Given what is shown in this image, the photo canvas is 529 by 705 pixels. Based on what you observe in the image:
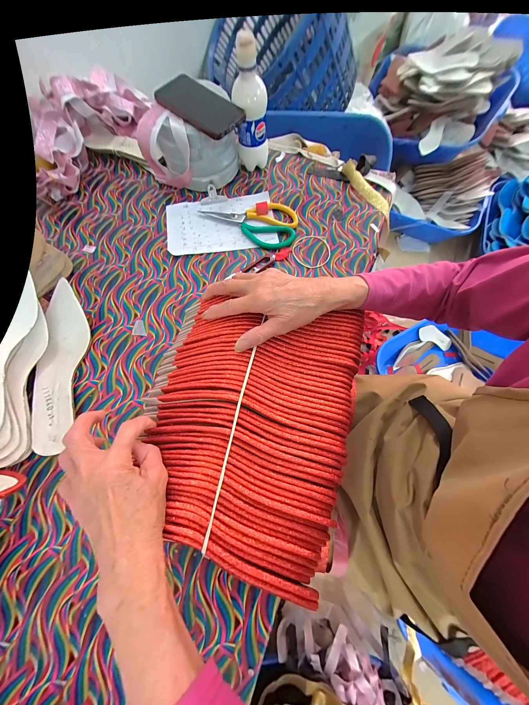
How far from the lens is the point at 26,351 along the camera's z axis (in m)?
0.334

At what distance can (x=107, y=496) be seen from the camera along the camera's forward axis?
200 millimetres

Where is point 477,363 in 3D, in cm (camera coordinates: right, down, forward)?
(99.2, 5.2, 105.5)

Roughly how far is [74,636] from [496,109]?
7.426ft

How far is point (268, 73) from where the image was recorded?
76.5cm

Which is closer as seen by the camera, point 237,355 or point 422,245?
point 237,355

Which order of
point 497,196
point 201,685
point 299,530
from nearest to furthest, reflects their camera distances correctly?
point 201,685 < point 299,530 < point 497,196

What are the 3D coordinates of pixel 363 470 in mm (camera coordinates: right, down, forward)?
(167, 199, 384)

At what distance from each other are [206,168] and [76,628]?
0.723 m

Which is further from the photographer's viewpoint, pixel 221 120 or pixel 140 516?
pixel 221 120

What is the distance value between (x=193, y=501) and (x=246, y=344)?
0.596 feet

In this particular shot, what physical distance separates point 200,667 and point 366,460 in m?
0.310

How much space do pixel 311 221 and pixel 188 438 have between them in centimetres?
44.8

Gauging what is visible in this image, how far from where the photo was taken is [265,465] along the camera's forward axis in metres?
0.261

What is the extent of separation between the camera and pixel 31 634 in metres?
0.270

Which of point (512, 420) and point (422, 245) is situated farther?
point (422, 245)

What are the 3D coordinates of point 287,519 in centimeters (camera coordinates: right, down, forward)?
(2.4, 18.0, 24.6)

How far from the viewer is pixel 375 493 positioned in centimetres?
36.5

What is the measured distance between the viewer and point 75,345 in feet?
1.199

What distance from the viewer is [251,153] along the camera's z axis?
46.6 centimetres

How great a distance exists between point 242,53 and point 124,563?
26.66 inches

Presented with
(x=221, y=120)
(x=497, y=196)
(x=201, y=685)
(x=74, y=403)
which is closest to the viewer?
(x=201, y=685)

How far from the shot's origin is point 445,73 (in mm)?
1083
